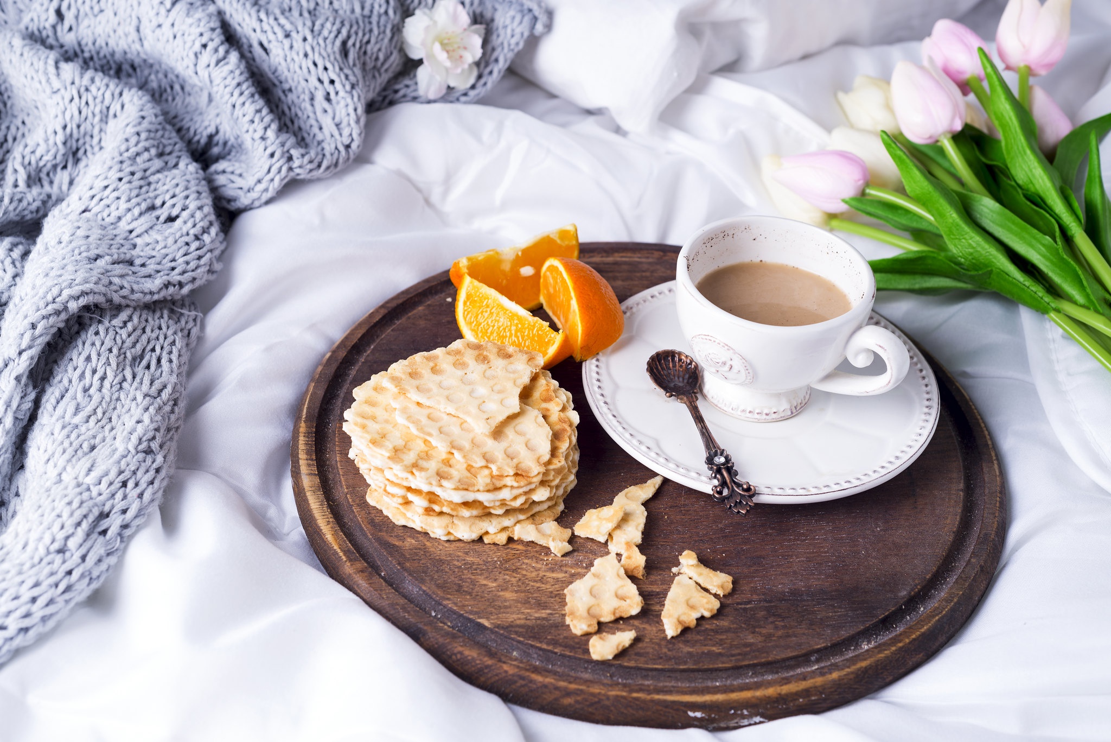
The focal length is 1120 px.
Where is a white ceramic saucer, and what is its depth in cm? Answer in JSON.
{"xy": [759, 448], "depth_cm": 49.4}
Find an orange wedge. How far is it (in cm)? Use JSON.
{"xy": [518, 266], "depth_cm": 57.5}
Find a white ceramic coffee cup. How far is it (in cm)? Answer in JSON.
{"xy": [776, 350], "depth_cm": 46.4}
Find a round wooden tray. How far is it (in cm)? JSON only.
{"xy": [781, 559], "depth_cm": 46.7}
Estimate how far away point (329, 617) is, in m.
0.442
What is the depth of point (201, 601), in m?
0.439
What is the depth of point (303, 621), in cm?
44.1
